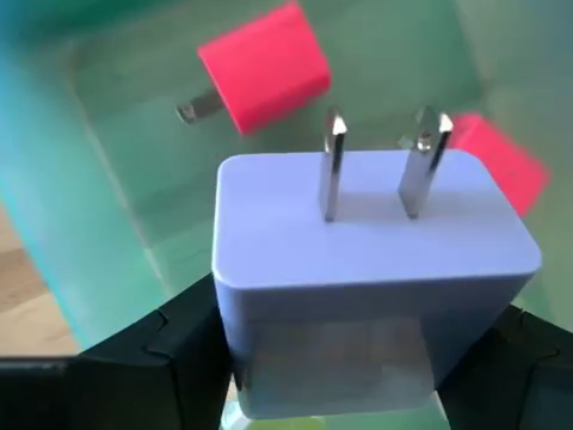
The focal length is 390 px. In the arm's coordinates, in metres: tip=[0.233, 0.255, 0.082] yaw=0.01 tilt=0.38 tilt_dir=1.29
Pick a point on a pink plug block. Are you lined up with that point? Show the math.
Pink plug block: at (264, 60)
Going straight down, the gripper lands at: (324, 286)
Offset right in the picture ≈ -0.015 m
Offset up in the picture ≈ 0.077 m
Picture right, in the arm's axes = (cos(yaw), sin(yaw)) = (cos(0.01), sin(0.01)) = (1.000, 0.010)
Picture up, in the arm's axes = (-sin(yaw), cos(yaw)) = (-0.010, 1.000)
Move = offset right × picture right + offset up × picture up = -0.015 × (1.000, 0.010) + 0.077 × (-0.010, 1.000) = (-0.016, 0.077) m
Target = tip + move = (0.233, 0.255) + (-0.016, 0.077) = (0.217, 0.332) m
Distance to move = √((-0.016)² + 0.077²) = 0.079 m
Lined up (within 0.02 m)? 0.079 ≥ 0.02, so no
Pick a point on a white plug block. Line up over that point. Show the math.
White plug block: at (362, 296)
Going straight down, the gripper lands at: (324, 286)
Offset right in the picture ≈ -0.005 m (measured parallel to the ground, though from here the point appears right of the landing spot)
Offset up in the picture ≈ 0.007 m (measured parallel to the ground, though from here the point appears below the landing spot)
Picture right, in the arm's axes = (cos(yaw), sin(yaw)) = (cos(0.01), sin(0.01)) = (1.000, 0.010)
Picture up, in the arm's axes = (-sin(yaw), cos(yaw)) = (-0.010, 1.000)
Move = offset right × picture right + offset up × picture up = -0.005 × (1.000, 0.010) + 0.007 × (-0.010, 1.000) = (-0.005, 0.007) m
Target = tip + move = (0.233, 0.255) + (-0.005, 0.007) = (0.228, 0.262) m
Distance to move = √((-0.005)² + 0.007²) = 0.009 m
Lined up before the move (within 0.02 m)? 0.009 < 0.02, so yes
